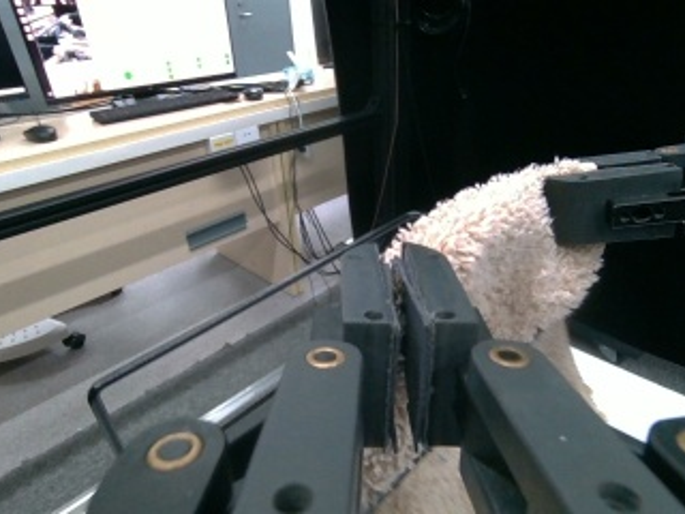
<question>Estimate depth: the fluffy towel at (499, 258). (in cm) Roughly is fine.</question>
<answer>About 15 cm.</answer>
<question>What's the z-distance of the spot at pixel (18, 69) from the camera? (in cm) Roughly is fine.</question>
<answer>About 129 cm.</answer>
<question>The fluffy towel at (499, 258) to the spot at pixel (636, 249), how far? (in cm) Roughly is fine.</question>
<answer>About 123 cm.</answer>
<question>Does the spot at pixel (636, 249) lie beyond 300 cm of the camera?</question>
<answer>No.</answer>
